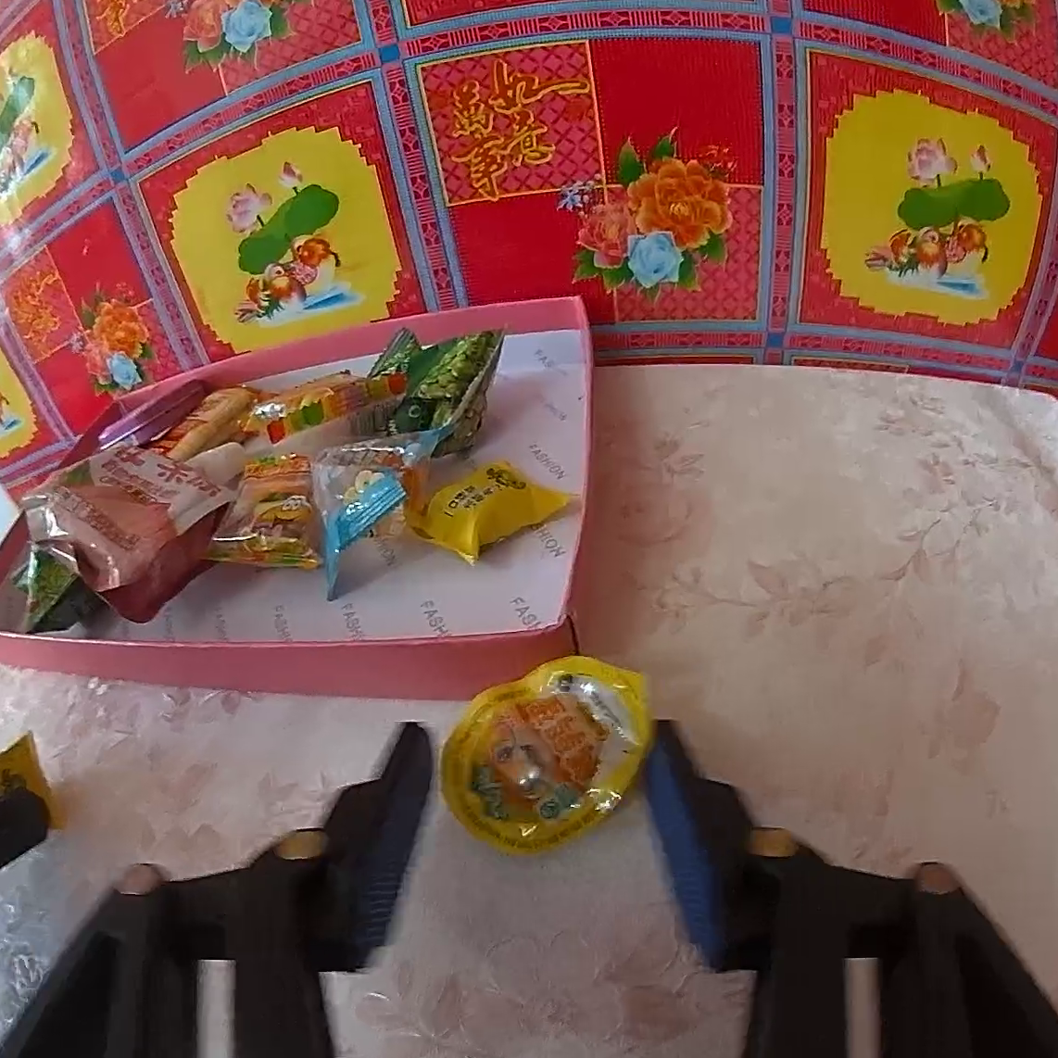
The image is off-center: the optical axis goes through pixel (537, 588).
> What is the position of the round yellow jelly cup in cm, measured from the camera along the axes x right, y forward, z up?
(0.1, 11.1, -3.6)
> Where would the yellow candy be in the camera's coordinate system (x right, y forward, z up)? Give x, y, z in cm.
(-1.3, 16.2, 2.3)
